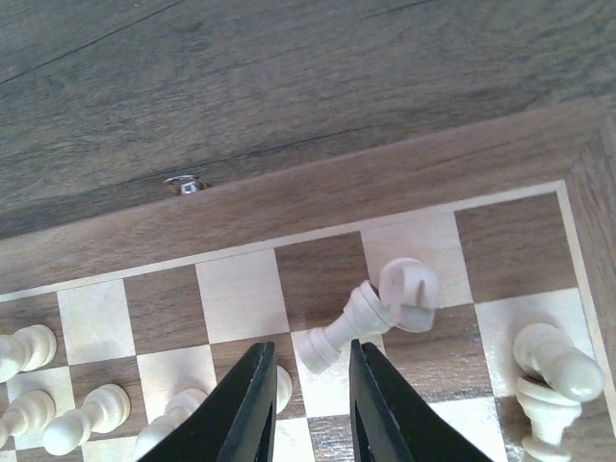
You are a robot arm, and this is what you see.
In this photo, does pixel (230, 284) lie less than 20 centimeters from the point the shot was taken from? (Y/N) Y
What's the 3D distance pixel (128, 44) to pixel (352, 268)? Report lengths in cm. No need to be exact. Use a full sentence. Measured point to point, pixel (128, 44) and pixel (352, 268) are 15 centimeters apart.
In three-dimensional space, how far apart are pixel (230, 284) and pixel (246, 166)? Report lengths in cm. No need to be exact. Use a full sentence. Measured point to point, pixel (230, 284) and pixel (246, 166) are 5 centimeters apart.
